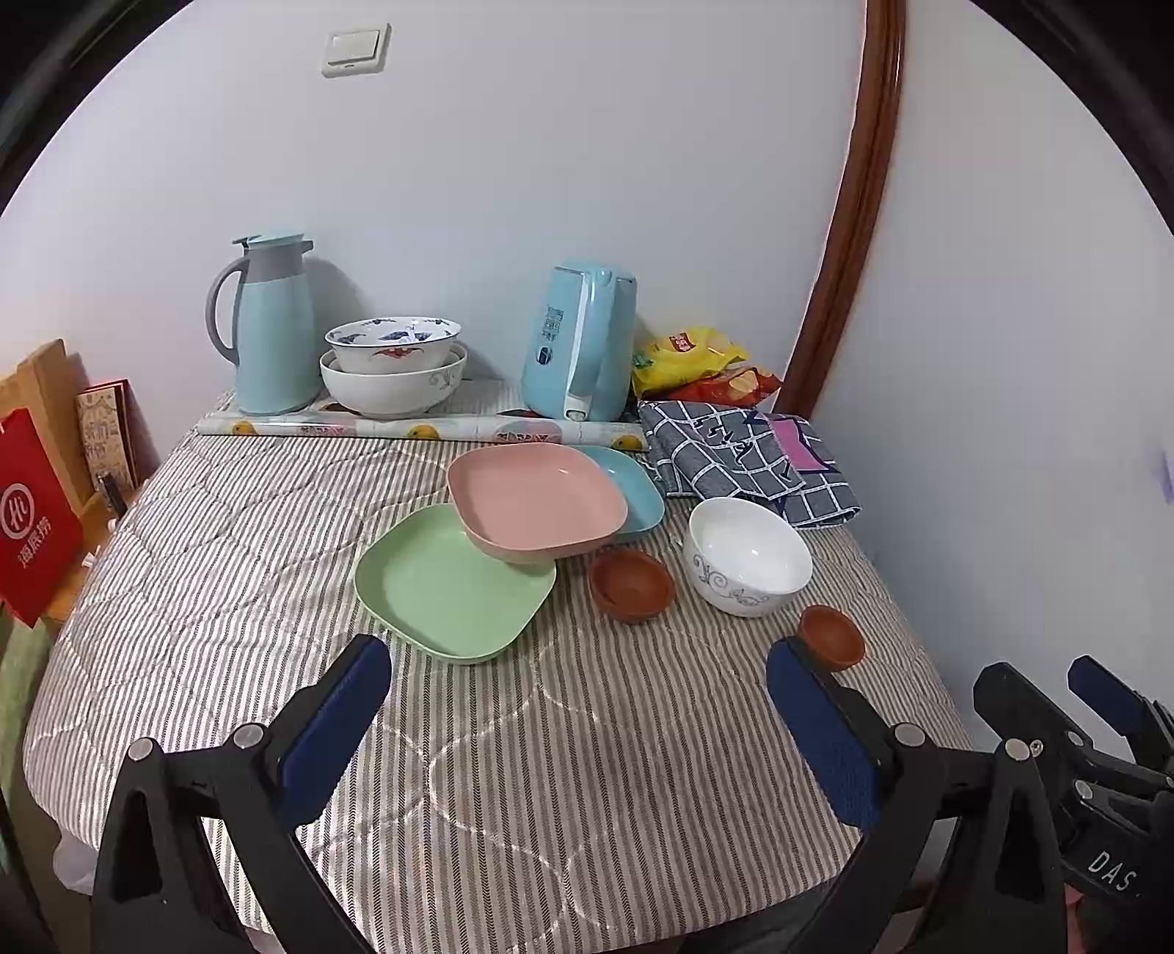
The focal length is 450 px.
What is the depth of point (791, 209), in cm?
56.5
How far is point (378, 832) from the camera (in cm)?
19.6
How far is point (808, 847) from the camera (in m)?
0.220
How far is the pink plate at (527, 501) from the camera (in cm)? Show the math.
Real size ~ 13.9 cm
Edges: (458, 513), (615, 485)
Size in pixels = sqrt((615 - 458)**2 + (513 - 485)**2) = 159 px
Distance from the camera = focal length * real size / size in pixels = 450 * 13.9 / 159 = 39.3 cm
